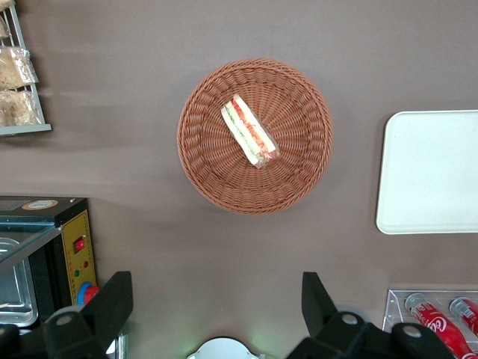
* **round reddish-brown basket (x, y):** 202,168
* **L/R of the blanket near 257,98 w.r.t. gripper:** Blanket not found.
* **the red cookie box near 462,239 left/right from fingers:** Red cookie box not visible.
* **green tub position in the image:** Can't see any green tub.
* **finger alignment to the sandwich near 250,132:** Right by 30 mm, up by 82 mm.
